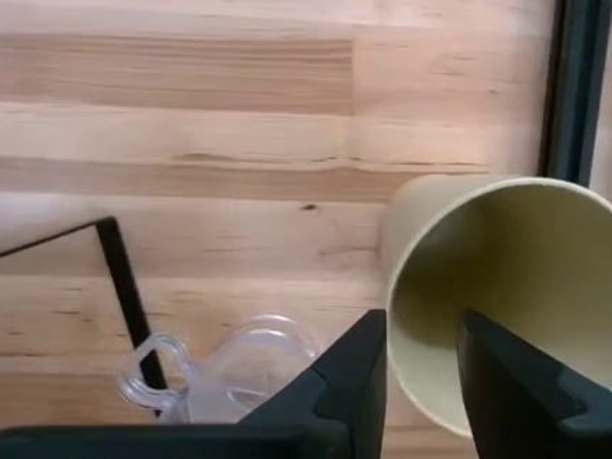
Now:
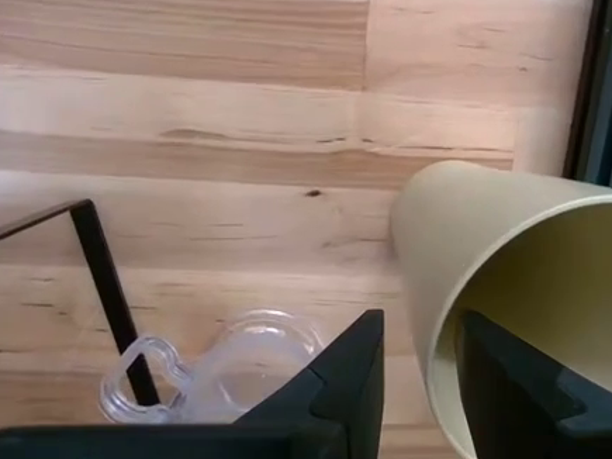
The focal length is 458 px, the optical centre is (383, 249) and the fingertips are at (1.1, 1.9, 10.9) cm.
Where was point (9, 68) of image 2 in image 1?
[47, 106]
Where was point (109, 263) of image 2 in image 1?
[129, 274]
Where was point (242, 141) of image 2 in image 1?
[246, 162]
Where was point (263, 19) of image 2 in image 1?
[263, 57]
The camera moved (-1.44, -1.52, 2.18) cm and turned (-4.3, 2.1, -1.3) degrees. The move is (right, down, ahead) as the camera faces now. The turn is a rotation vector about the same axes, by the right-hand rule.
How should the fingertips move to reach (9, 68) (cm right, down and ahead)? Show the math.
In image 1: (47, 106)
Lens distortion: small
With the camera's turn undone = (47, 106) rotated by (4.3, -2.1, 1.3) degrees = (14, 54)
Shift in y = 54 - 68 = -14 px
Pixels from centre = 54 - 249 = -195 px
Depth = (focal length * move down - pixels from centre * move ahead) / shift = (458 * (-1.52) - (-195) * 2.18) / (-14) = (-696.16 - (-425.1)) / (-14) = -271.06 / (-14) = 19.4 cm
Right of the camera ≈ -16.1 cm
Down from the camera ≈ -7.8 cm
From the fingertips = (right, down, depth) - fingertips = (-16.1, -7.8, 19.4) - (1.1, 1.9, 10.9) = (-17.2, -9.7, 8.5) cm
Would closing now pinch that exact spot? no
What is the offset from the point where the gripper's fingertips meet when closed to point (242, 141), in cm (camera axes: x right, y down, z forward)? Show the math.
In image 1: (246, 162)
Lens distortion: small
With the camera's turn undone = (246, 162) rotated by (4.3, -2.1, 1.3) degrees = (227, 121)
Shift in y = 121 - 141 = -20 px
Pixels from centre = 121 - 249 = -128 px
Depth = (focal length * move down - pixels from centre * move ahead) / shift = (458 * (-1.52) - (-128) * 2.18) / (-20) = (-696.16 - (-279.04)) / (-20) = -417.12 / (-20) = 20.9 cm
Right of the camera = (x - centre x) * depth / focal length = (242 - 383) * 20.9 / 458 = -6.4 cm
Down from the camera = (y - centre y) * depth / focal length = (141 - 249) * 20.9 / 458 = -4.9 cm
From the fingertips = (right, down, depth) - fingertips = (-6.4, -4.9, 20.9) - (1.1, 1.9, 10.9) = (-7.5, -6.8, 10.0) cm
Would closing now pinch that exact spot? no
